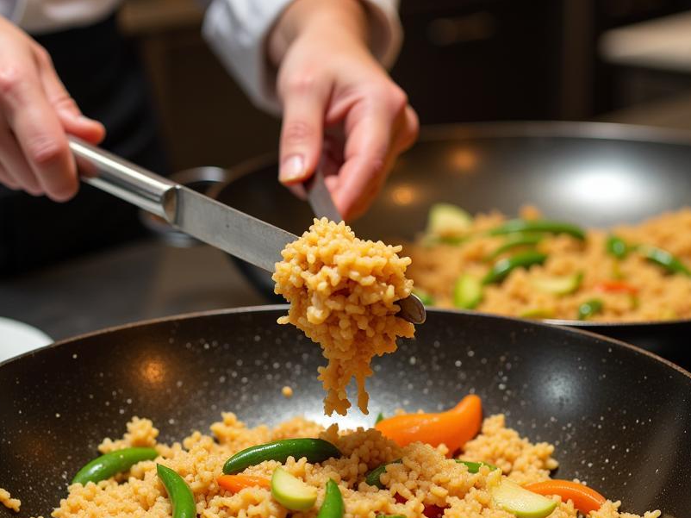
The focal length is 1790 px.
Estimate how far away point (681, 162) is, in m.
1.371
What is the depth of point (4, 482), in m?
0.911
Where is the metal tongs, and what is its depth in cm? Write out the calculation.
Position in the image: (207, 211)
Edges: (69, 145), (423, 307)
Span in pixels = √((423 − 69)² + (307 − 145)²) = 389 px
Real span ≈ 21.5 cm
Distance from the camera = focal length × real span ÷ span in pixels = 1790 × 21.5 ÷ 389 = 98.9 cm
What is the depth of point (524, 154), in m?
1.401
